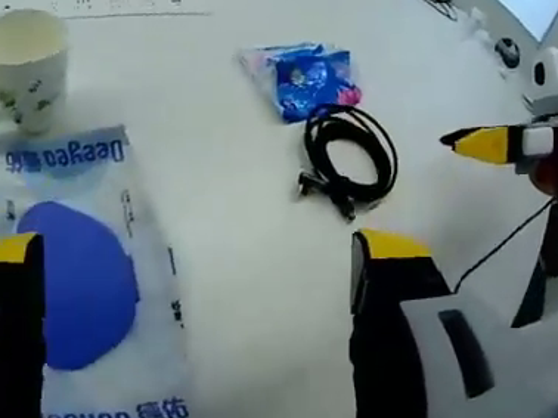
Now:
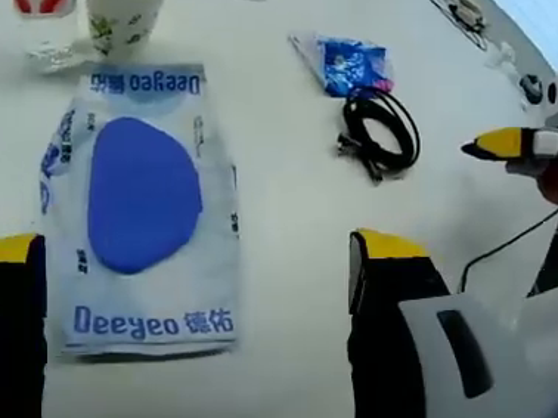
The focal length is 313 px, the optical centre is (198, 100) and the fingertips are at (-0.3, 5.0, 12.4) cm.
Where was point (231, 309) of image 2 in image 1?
[184, 397]
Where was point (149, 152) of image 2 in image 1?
[75, 239]
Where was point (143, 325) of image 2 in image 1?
out of view
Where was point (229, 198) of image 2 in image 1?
[168, 284]
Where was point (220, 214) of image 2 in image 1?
[160, 303]
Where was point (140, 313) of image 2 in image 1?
[91, 409]
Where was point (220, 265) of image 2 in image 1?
[166, 355]
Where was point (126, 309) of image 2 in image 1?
[76, 405]
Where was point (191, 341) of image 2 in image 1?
out of view
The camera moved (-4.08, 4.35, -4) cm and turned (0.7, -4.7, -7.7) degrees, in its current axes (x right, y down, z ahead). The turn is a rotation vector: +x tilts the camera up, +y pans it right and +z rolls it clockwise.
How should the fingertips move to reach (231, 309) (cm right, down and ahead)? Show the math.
In image 1: (184, 397)
Lens distortion: too large to triangulate
Estimated depth ≈ 15.5 cm
Right of the camera ≈ 2.0 cm
Down from the camera ≈ 12.5 cm
From the fingertips = (right, down, depth) - fingertips = (2.0, 12.5, 15.5) - (-0.3, 5.0, 12.4) = (2.3, 7.5, 3.1) cm
Would closing now pinch that exact spot? no
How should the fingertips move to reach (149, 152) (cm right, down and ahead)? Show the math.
In image 1: (75, 239)
Lens distortion: too large to triangulate
Estimated depth ≈ 21.6 cm
Right of the camera = (x - centre x) * depth / focal length = (149 - 198) * 21.6 / 313 = -3.4 cm
Down from the camera = (y - centre y) * depth / focal length = (152 - 100) * 21.6 / 313 = 3.6 cm
From the fingertips = (right, down, depth) - fingertips = (-3.4, 3.6, 21.6) - (-0.3, 5.0, 12.4) = (-3.1, -1.4, 9.2) cm
Would closing now pinch that exact spot? no
